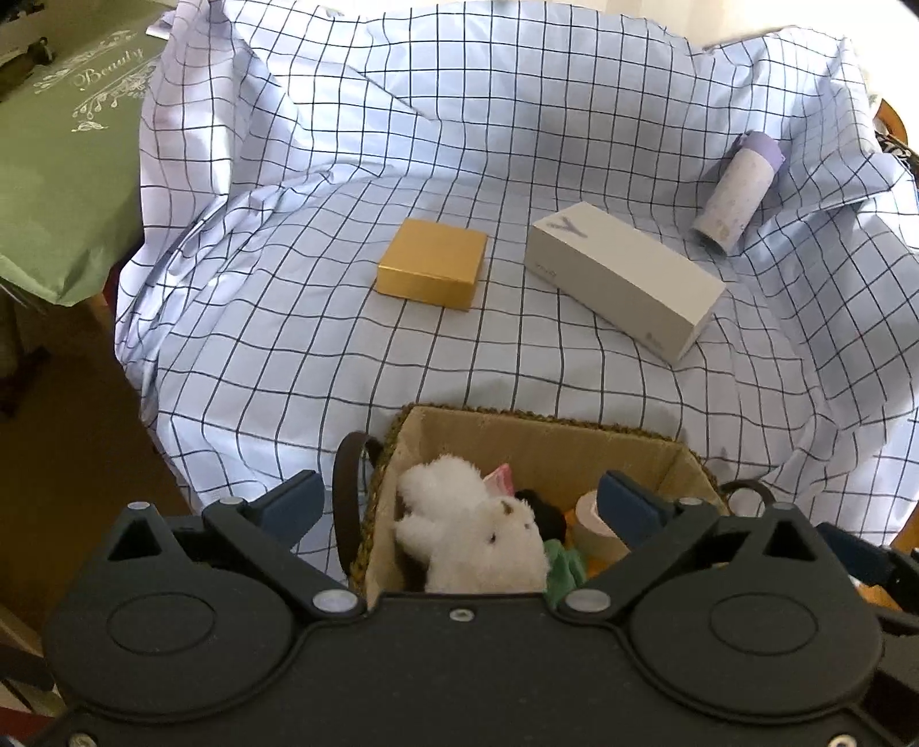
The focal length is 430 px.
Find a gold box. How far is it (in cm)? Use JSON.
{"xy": [431, 270], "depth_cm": 36.1}
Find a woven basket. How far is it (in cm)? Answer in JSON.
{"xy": [517, 415], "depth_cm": 30.7}
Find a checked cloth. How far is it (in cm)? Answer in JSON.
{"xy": [288, 345], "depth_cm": 34.5}
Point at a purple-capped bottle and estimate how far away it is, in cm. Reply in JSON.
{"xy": [736, 190], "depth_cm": 43.1}
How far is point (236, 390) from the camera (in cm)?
31.6
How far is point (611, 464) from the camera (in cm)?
31.1
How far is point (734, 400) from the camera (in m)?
0.326
